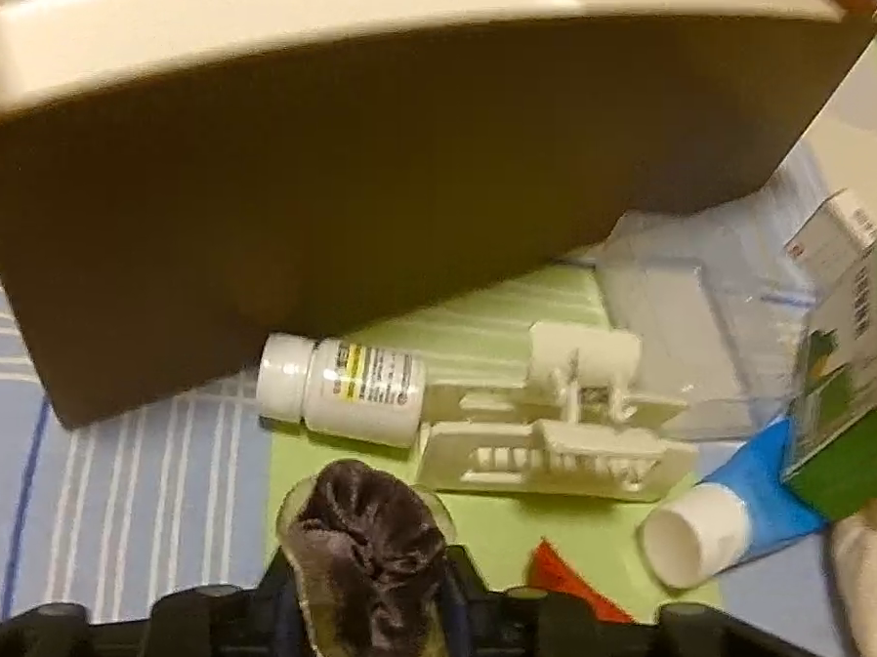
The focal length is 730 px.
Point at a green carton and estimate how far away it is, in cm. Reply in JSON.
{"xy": [864, 409], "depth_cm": 19.6}
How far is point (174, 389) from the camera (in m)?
0.217
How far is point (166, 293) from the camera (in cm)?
17.5
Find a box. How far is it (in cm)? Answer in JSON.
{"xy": [397, 34], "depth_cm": 13.8}
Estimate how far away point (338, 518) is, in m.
0.147
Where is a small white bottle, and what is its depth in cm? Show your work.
Pixel: (338, 387)
Endpoints: (258, 372), (421, 403)
Size in the image = √((421 − 258)² + (403 − 372)²) = 166 px
True size ≈ 4.7 cm
Depth = focal length × true size ÷ size in the image = 730 × 4.7 ÷ 166 = 20.7 cm
